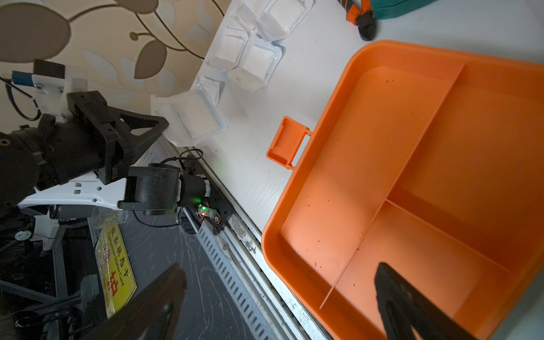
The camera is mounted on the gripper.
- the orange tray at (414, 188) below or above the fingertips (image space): Above
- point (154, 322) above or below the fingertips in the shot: Below
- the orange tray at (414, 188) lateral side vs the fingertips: Right
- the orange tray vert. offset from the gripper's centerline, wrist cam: Up: 0.014 metres
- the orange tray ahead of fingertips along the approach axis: 0.055 metres
